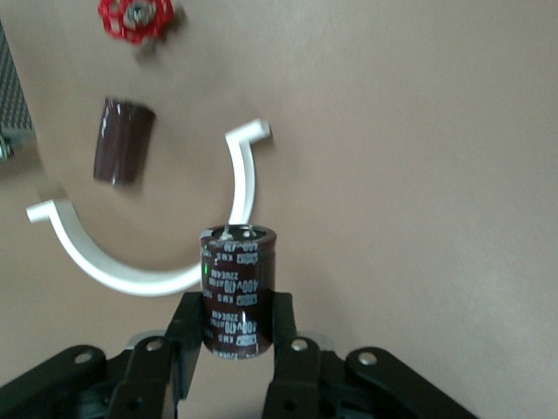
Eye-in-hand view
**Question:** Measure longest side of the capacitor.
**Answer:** 2.0 inches

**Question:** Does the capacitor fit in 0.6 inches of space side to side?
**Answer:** no

